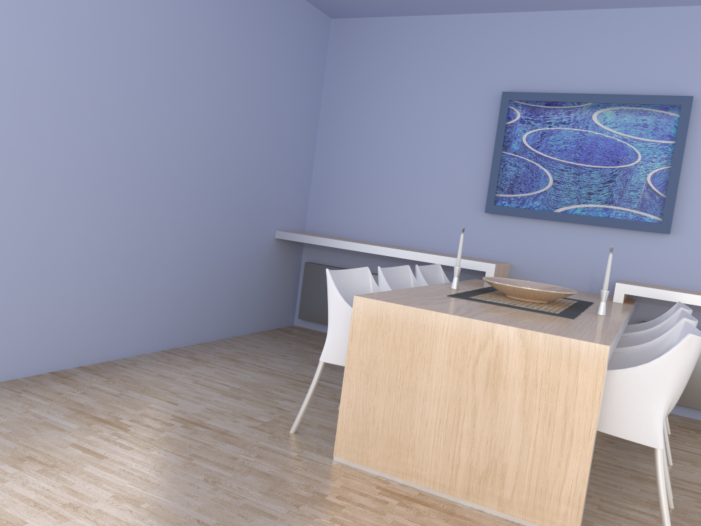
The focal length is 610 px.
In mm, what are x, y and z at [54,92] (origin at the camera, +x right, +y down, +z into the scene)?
(-1492, -857, 3059)

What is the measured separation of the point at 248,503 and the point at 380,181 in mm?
3336

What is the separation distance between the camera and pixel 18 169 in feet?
9.69

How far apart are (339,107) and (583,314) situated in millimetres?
3045

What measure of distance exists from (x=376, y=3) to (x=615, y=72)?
1846 millimetres

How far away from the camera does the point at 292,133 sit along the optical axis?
4980mm

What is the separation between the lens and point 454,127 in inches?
187

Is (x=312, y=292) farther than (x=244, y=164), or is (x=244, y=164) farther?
(x=312, y=292)

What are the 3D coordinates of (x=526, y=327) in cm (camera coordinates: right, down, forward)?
(66, 24, 229)

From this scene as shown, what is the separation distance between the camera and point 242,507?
82.9 inches

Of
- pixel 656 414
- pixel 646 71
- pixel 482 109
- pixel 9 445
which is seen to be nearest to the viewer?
pixel 656 414

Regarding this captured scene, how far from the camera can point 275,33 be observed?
4581 millimetres

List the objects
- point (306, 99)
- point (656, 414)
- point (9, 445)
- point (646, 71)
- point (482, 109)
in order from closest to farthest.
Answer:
point (656, 414)
point (9, 445)
point (646, 71)
point (482, 109)
point (306, 99)

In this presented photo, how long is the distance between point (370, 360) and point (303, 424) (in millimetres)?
689

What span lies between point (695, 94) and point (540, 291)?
2072 mm

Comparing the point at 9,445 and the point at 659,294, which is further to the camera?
the point at 659,294

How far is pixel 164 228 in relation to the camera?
3.87 metres

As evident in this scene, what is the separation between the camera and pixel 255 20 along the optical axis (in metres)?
4.35

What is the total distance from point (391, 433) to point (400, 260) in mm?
2607

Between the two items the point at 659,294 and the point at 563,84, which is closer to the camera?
the point at 659,294

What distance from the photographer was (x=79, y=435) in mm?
2522

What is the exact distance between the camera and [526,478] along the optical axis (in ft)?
7.33

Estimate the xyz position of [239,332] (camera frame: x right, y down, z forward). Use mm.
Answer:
(-869, 543, 4743)
